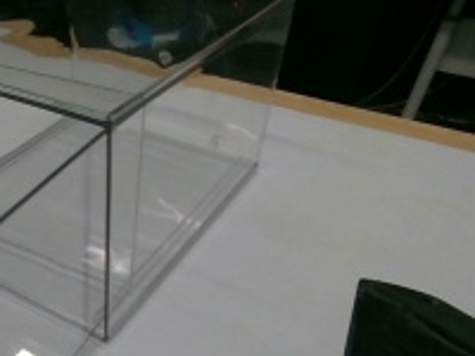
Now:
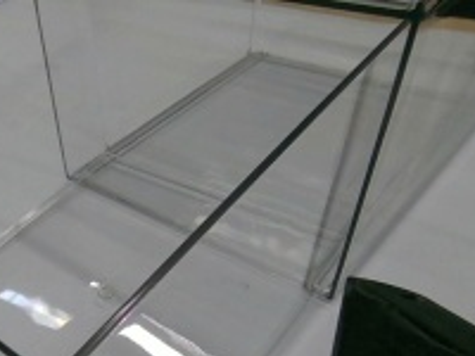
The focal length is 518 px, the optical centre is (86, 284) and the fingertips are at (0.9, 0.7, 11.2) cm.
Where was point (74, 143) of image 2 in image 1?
out of view
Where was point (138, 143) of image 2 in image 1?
out of view
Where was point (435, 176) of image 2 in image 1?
[208, 226]
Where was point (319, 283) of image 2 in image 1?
[97, 325]
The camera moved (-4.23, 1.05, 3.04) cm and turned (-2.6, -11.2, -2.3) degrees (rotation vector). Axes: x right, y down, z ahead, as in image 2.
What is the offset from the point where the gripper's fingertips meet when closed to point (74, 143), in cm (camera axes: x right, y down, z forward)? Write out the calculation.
Match in image 1: out of view, so can't triangulate
Depth by eye ≈ 27.5 cm
Right of the camera = (x - centre x) * depth / focal length = (74 - 86) * 27.5 / 518 = -0.6 cm
Down from the camera = (y - centre y) * depth / focal length = (143 - 284) * 27.5 / 518 = -7.5 cm
Offset = (right, down, depth) - fingertips = (-0.6, -7.5, 27.5) - (0.9, 0.7, 11.2) = (-1.5, -8.2, 16.3) cm
Between the fingers? no
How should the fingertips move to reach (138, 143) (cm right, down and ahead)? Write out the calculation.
Match in image 1: out of view, so can't triangulate
Depth by eye ≈ 29.8 cm
Right of the camera = (x - centre x) * depth / focal length = (138 - 86) * 29.8 / 518 = 3.0 cm
Down from the camera = (y - centre y) * depth / focal length = (143 - 284) * 29.8 / 518 = -8.1 cm
Offset = (right, down, depth) - fingertips = (3.0, -8.1, 29.8) - (0.9, 0.7, 11.2) = (2.1, -8.8, 18.6) cm
Between the fingers? no
